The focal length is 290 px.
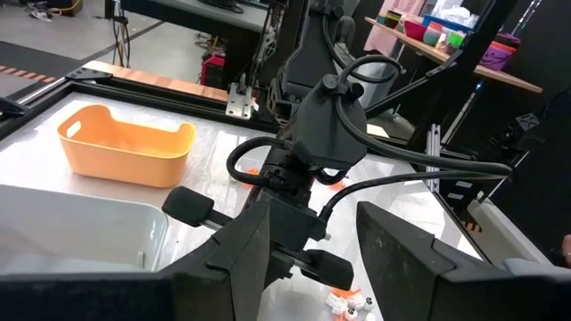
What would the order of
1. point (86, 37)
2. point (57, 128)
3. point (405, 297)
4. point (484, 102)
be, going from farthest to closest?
point (86, 37), point (484, 102), point (57, 128), point (405, 297)

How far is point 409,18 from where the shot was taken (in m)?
2.571

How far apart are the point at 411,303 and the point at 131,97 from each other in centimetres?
60.1

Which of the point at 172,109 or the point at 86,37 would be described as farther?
the point at 86,37

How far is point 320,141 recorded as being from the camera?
0.222 metres

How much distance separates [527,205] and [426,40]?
1458mm

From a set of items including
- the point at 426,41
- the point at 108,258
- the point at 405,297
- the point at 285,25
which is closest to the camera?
the point at 405,297

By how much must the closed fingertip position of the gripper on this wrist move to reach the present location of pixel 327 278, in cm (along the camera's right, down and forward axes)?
(2.6, 8.6, 15.3)

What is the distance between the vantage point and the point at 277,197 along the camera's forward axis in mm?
232

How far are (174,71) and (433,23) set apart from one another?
2.323m

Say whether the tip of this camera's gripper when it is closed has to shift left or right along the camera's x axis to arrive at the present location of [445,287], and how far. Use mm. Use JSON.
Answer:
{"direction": "right", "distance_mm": 21}

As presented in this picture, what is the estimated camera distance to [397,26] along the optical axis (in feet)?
8.847

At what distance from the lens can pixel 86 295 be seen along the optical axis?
0.035 m

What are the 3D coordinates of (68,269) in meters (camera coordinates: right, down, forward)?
(-0.203, 0.099, 0.264)

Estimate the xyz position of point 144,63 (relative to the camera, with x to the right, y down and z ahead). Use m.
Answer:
(-1.385, -0.963, 2.780)

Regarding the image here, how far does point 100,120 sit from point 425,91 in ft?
1.936

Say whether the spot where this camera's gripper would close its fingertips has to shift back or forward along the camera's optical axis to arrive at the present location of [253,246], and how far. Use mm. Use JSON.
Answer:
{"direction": "back", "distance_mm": 35}

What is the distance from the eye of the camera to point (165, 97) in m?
0.587

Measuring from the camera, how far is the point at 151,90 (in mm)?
587

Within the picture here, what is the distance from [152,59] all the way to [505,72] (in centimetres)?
315.7

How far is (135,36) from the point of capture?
325.6 centimetres

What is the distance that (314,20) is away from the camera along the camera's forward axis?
314 millimetres

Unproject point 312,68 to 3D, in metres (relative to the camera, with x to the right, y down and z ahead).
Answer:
(0.027, -0.102, 0.311)

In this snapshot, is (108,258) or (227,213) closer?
(108,258)

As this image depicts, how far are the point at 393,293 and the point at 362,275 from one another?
0.314 metres

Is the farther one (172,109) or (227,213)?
(172,109)

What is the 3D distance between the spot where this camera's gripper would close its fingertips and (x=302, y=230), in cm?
11.5
